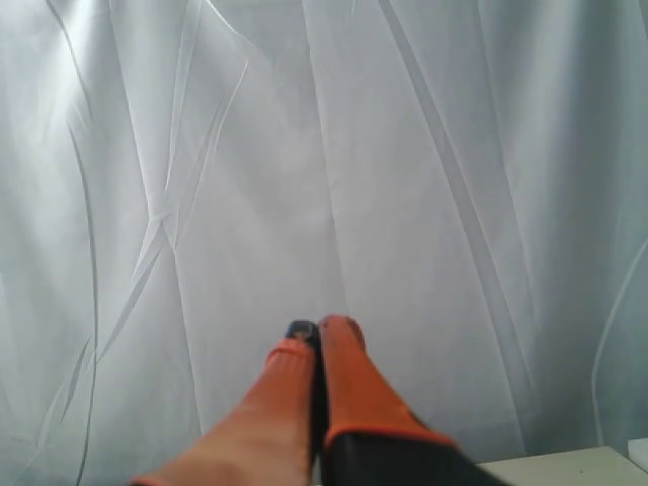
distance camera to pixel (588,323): 71.6 centimetres
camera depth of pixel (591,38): 67.9 centimetres
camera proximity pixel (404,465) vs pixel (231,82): Pixel (404,465)
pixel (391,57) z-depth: 69.1 centimetres
